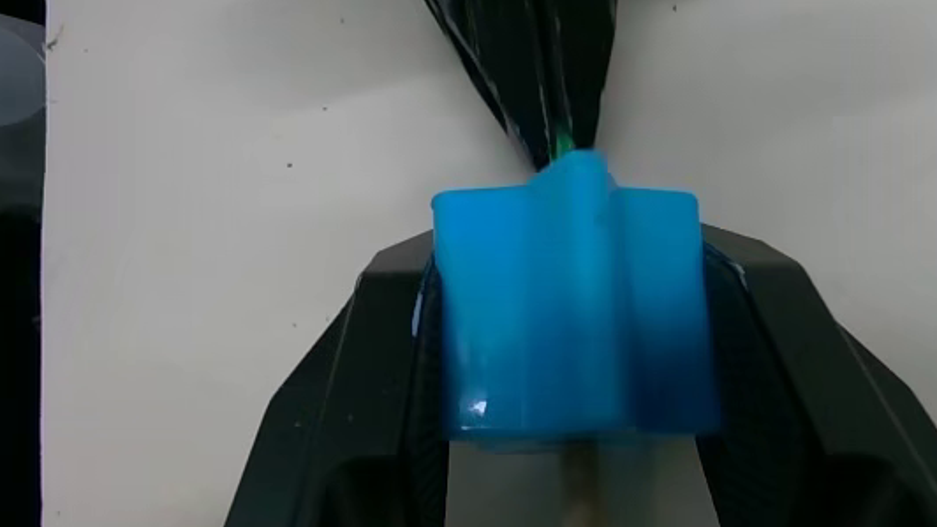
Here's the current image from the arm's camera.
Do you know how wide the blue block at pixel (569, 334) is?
About 1.1 inches.
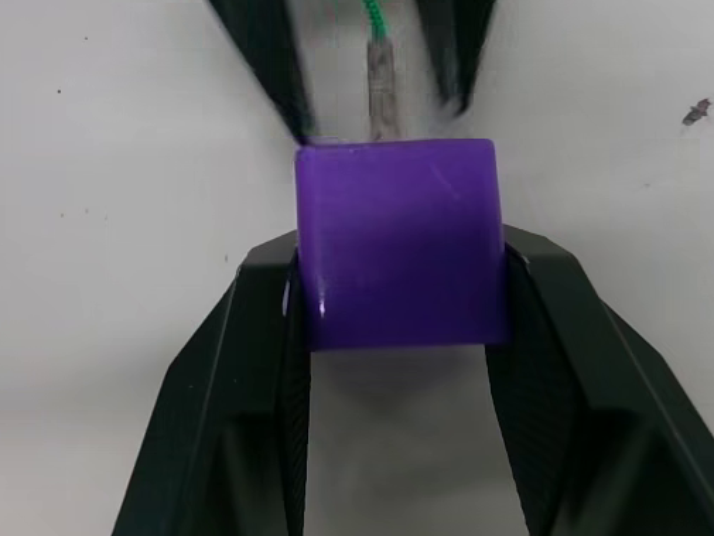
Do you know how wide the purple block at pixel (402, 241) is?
About 1.1 inches.
